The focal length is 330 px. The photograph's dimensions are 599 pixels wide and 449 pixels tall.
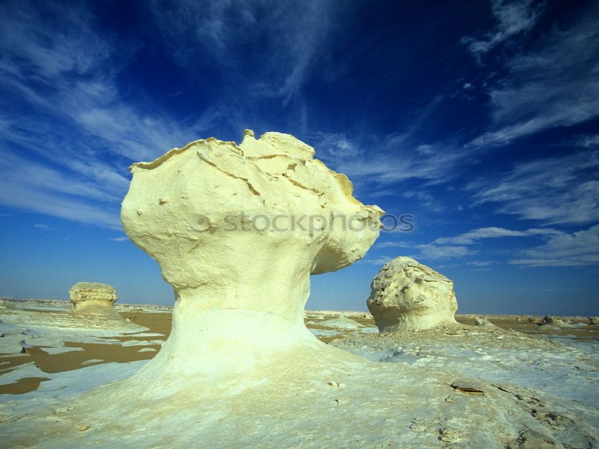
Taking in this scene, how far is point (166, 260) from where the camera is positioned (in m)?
4.55

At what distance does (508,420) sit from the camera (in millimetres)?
2639

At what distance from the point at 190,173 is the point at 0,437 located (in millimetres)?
3028

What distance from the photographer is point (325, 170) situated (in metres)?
5.65

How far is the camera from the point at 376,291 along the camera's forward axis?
34.6ft

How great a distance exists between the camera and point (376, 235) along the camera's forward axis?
231 inches

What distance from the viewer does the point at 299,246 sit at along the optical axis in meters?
4.58

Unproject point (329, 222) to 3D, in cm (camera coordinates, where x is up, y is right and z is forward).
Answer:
(4, 45, 503)

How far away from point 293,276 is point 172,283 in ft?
5.50

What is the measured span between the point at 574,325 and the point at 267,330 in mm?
26927

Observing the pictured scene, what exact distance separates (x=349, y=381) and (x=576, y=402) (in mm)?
2236

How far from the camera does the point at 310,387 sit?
3.31 m

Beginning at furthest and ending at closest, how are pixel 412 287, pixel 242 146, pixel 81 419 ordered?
pixel 412 287 > pixel 242 146 > pixel 81 419

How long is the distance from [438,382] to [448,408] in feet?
1.81

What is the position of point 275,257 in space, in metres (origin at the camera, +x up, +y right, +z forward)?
(-0.45, -0.32, 4.49)

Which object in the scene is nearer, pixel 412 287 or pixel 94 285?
pixel 412 287

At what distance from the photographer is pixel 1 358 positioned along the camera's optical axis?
26.4ft

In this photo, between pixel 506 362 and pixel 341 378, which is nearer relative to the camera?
pixel 341 378

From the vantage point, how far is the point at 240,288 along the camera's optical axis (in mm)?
4294

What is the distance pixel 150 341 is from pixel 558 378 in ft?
39.9

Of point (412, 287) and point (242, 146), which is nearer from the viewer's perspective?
point (242, 146)

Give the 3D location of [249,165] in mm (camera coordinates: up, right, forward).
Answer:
(777, -659, 4387)

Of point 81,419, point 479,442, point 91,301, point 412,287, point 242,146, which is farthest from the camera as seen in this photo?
point 91,301
